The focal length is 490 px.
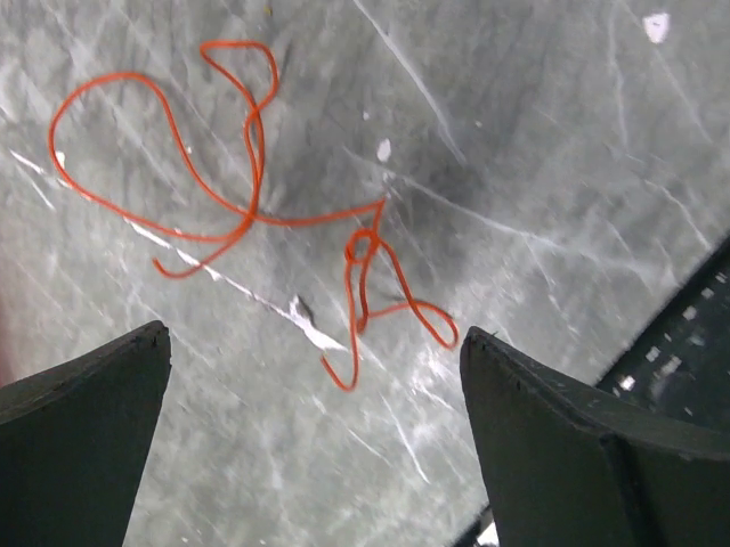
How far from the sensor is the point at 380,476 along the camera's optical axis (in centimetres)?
24.5

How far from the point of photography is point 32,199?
21.4 cm

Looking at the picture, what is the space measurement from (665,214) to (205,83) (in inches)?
7.55

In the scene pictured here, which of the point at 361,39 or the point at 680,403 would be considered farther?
the point at 680,403

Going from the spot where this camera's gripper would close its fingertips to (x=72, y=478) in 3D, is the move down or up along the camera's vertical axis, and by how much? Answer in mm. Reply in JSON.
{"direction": "down", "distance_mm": 21}

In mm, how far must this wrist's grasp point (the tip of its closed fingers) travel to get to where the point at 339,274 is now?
70

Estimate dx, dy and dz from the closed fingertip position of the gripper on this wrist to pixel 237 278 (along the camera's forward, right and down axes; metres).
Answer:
(0.071, -0.042, -0.016)

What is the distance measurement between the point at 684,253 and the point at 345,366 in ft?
0.491

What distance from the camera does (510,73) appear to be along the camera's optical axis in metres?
0.190

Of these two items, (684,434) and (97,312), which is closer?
(684,434)

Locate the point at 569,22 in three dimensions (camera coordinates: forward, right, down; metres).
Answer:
(0.184, 0.075, -0.092)

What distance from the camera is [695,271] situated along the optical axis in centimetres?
20.9

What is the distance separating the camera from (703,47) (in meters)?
0.185

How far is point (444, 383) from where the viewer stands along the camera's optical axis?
0.229 metres

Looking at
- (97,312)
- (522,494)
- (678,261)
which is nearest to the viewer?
(522,494)

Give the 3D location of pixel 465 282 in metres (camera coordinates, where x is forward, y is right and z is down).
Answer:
(0.214, 0.043, 0.004)

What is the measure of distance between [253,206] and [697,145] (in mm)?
176

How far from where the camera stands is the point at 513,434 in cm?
10.7

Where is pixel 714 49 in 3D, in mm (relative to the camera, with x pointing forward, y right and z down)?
(184, 126, -81)

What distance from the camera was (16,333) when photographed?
23.4 cm

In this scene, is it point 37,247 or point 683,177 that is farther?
point 37,247

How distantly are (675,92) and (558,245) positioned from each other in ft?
0.226

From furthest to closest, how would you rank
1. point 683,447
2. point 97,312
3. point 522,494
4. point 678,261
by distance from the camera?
point 97,312 → point 678,261 → point 522,494 → point 683,447

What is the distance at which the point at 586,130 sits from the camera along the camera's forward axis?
0.194m

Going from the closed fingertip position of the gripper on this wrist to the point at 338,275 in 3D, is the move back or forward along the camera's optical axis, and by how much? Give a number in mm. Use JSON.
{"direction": "forward", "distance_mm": 68}

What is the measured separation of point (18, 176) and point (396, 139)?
16.9cm

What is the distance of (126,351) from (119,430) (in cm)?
1.8
